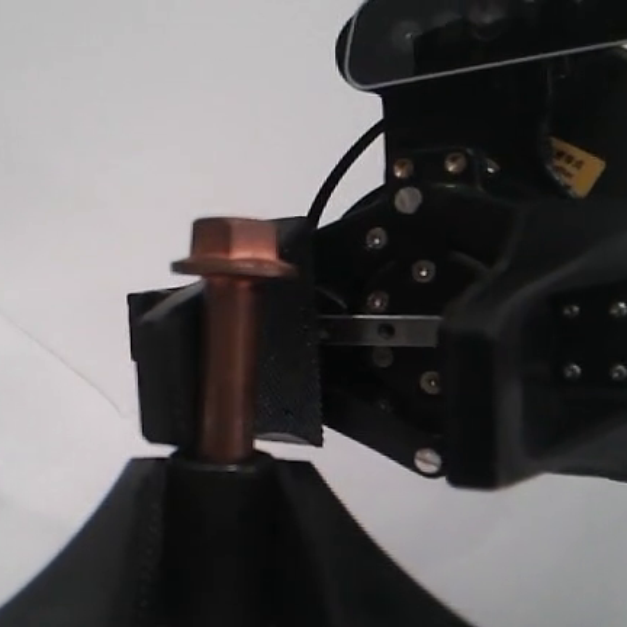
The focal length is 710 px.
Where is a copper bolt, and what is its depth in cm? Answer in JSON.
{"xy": [227, 328], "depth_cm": 10.9}
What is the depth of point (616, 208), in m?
0.14
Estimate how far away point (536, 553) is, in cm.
72.1
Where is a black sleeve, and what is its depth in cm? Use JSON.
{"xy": [215, 572], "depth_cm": 10.2}
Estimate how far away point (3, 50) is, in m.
0.70
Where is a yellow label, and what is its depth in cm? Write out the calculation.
Location: (572, 160)
Edge pixels: (550, 159), (595, 181)
Span in the image = √((595 - 550)² + (181 - 159)²) = 50 px
True span ≈ 1.0 cm
Distance = focal length · true span / span in the image = 710 · 1.0 / 50 = 14.2 cm
